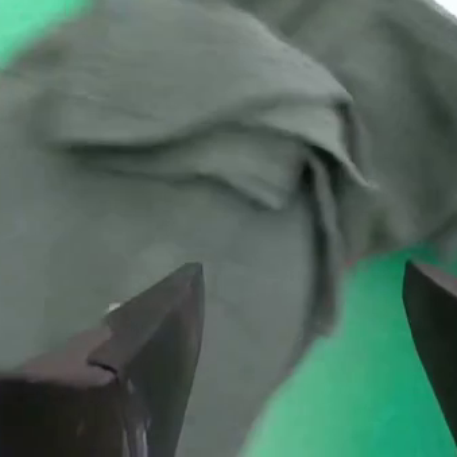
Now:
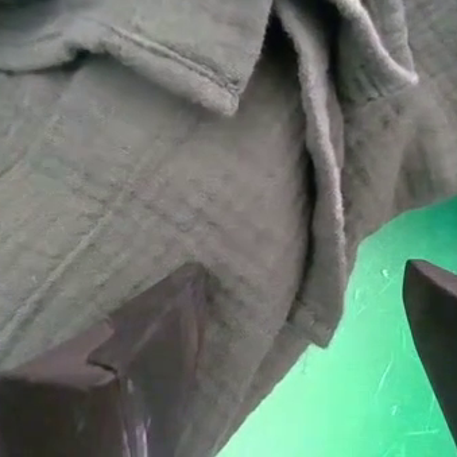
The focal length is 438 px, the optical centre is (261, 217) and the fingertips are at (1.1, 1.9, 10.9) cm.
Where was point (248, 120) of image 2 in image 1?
[286, 211]
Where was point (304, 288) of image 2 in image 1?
[318, 306]
